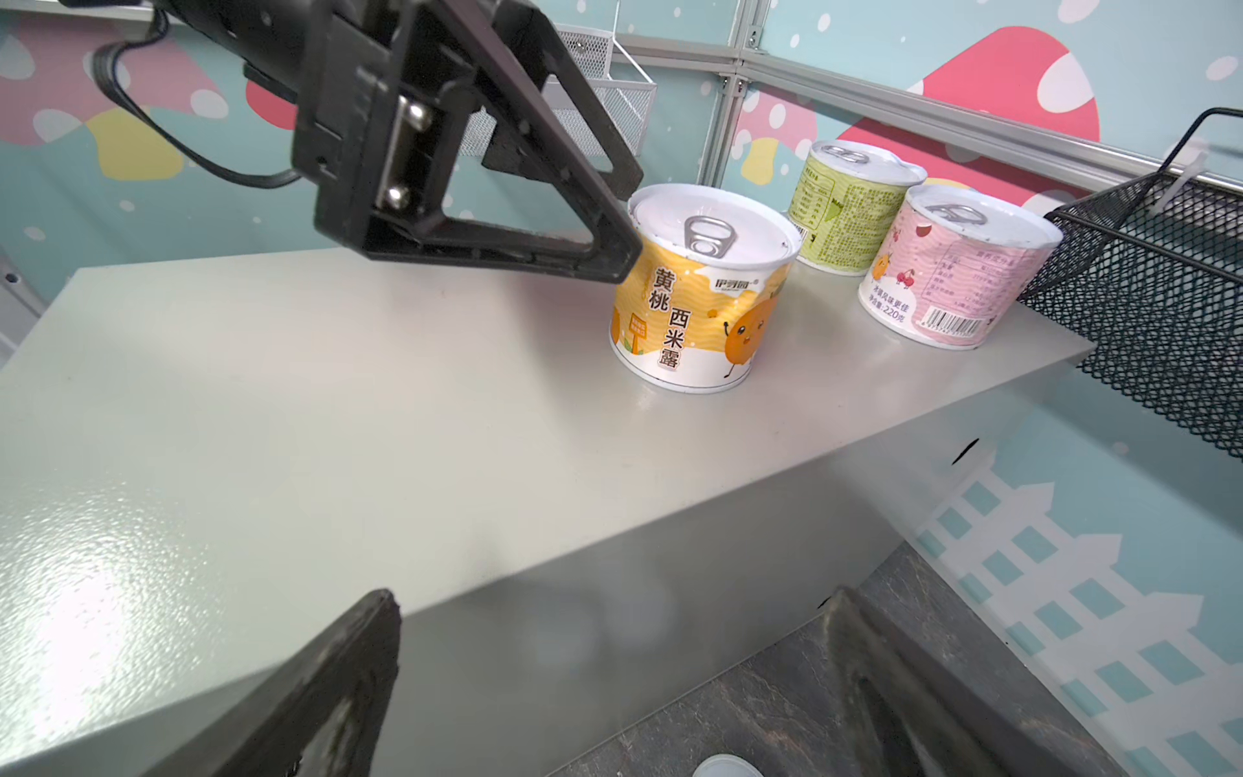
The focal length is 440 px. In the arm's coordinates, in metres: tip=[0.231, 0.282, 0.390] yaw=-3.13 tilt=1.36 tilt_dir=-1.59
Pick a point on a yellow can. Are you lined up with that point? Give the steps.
Yellow can: pixel (701, 287)
Spot straight below the gripper: (588, 676)
Offset right in the picture ≈ 0.033 m
Offset up in the picture ≈ 0.108 m
Picture right, in the arm's axes = (cos(yaw), sin(yaw)) = (cos(-3.13), sin(-3.13)) = (-1.000, -0.012)
Picture up, in the arm's axes = (-sin(yaw), cos(yaw)) = (0.012, -1.000)
Move = offset right × picture right + offset up × picture up = 0.033 × (-1.000, -0.012) + 0.108 × (0.012, -1.000) = (-0.032, -0.108) m
Target = tip + move = (0.231, 0.282) + (-0.032, -0.108) = (0.199, 0.174) m
Length of the move = √((-0.032)² + (-0.108)²) = 0.113 m
Lined up (within 0.02 m)? 0.113 ≥ 0.02, so no
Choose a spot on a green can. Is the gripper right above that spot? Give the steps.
Green can: pixel (856, 179)
Spot straight below the gripper: (588, 676)
Offset right in the picture ≈ 0.153 m
Offset up in the picture ≈ 0.237 m
Picture right, in the arm's axes = (cos(yaw), sin(yaw)) = (cos(-3.13), sin(-3.13)) = (-1.000, -0.012)
Picture up, in the arm's axes = (-sin(yaw), cos(yaw)) = (0.012, -1.000)
Move = offset right × picture right + offset up × picture up = 0.153 × (-1.000, -0.012) + 0.237 × (0.012, -1.000) = (-0.150, -0.239) m
Target = tip + move = (0.231, 0.282) + (-0.150, -0.239) = (0.081, 0.043) m
Length of the move = √((-0.150)² + (-0.239)²) = 0.282 m
Lined up (within 0.02 m)? 0.282 ≥ 0.02, so no
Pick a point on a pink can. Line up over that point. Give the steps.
Pink can: pixel (964, 249)
Spot straight below the gripper: (588, 676)
Offset right in the picture ≈ 0.183 m
Offset up in the picture ≈ 0.168 m
Picture right, in the arm's axes = (cos(yaw), sin(yaw)) = (cos(-3.13), sin(-3.13)) = (-1.000, -0.012)
Picture up, in the arm's axes = (-sin(yaw), cos(yaw)) = (0.012, -1.000)
Move = offset right × picture right + offset up × picture up = 0.183 × (-1.000, -0.012) + 0.168 × (0.012, -1.000) = (-0.181, -0.170) m
Target = tip + move = (0.231, 0.282) + (-0.181, -0.170) = (0.050, 0.112) m
Length of the move = √((-0.181)² + (-0.170)²) = 0.248 m
Lined up already (within 0.02 m)? 0.248 ≥ 0.02, so no
